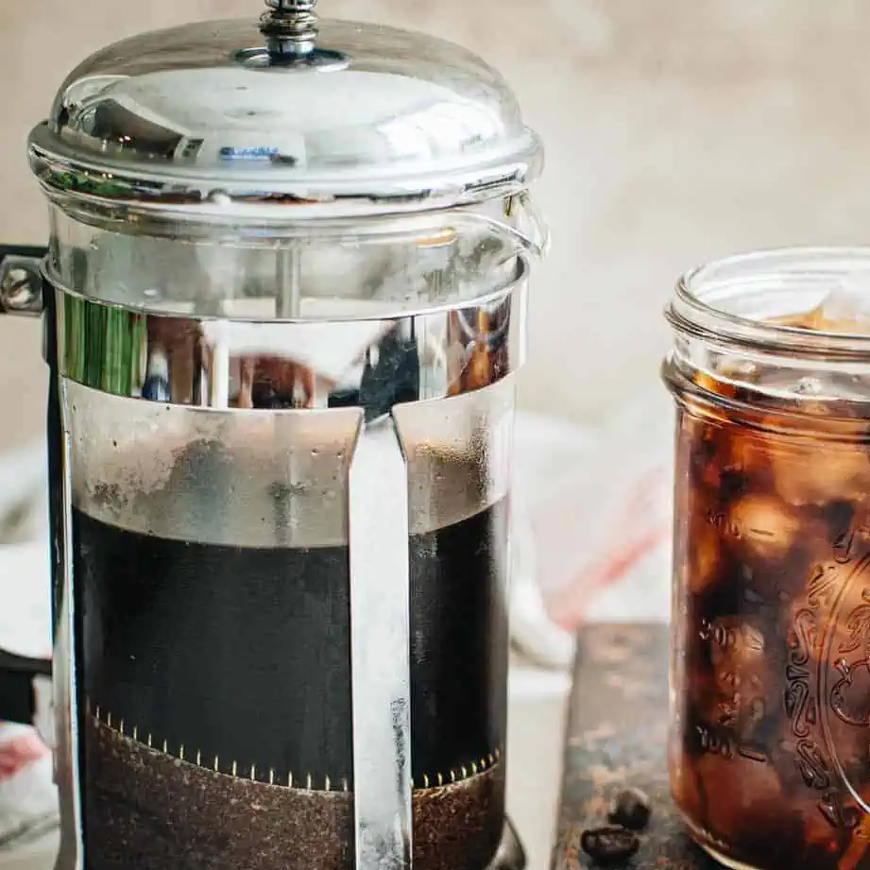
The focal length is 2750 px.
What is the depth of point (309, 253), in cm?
54.0
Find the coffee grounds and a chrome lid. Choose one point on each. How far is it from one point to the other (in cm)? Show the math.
Coffee grounds: pixel (257, 840), depth ≈ 57.2 cm
Chrome lid: pixel (284, 107), depth ≈ 52.9 cm
Difference across the image ≈ 14.6 cm
Depth difference = 57.2 - 52.9 = 4.3 cm
Straight-line distance = √(difference across the image² + depth difference²) = √(14.6² + 4.3²) = 15.2 cm
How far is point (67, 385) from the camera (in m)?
0.571
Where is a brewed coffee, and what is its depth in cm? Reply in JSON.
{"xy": [278, 721], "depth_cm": 56.5}
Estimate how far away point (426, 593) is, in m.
0.576
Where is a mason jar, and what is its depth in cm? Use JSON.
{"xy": [863, 559], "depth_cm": 56.4}
